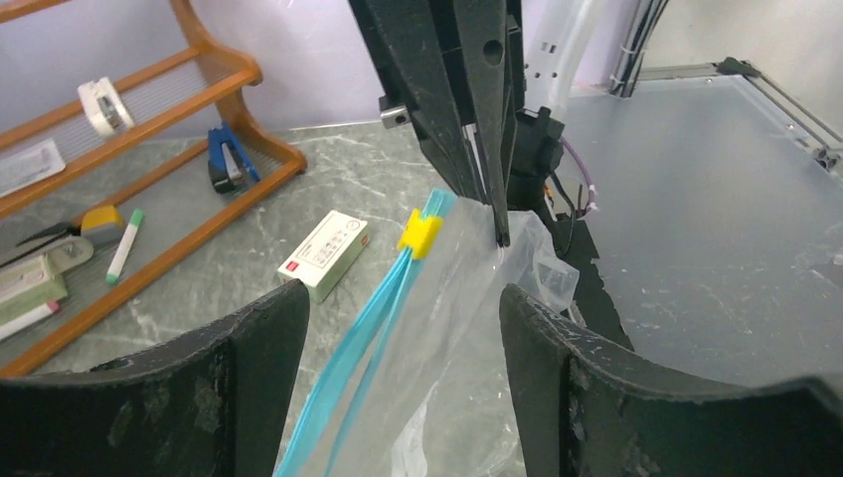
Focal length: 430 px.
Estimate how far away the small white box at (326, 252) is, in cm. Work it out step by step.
Physical span ≈ 6.4 cm
Edges: (306, 237), (347, 269)
Span in pixels = sqrt((347 - 306)^2 + (269 - 237)^2) = 52 px
Depth = focal length * physical span / span in pixels = 430 * 6.4 / 52 = 52.9 cm
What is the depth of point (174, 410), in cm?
7.0
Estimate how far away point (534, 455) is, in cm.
10.8
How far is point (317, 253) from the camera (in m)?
0.512
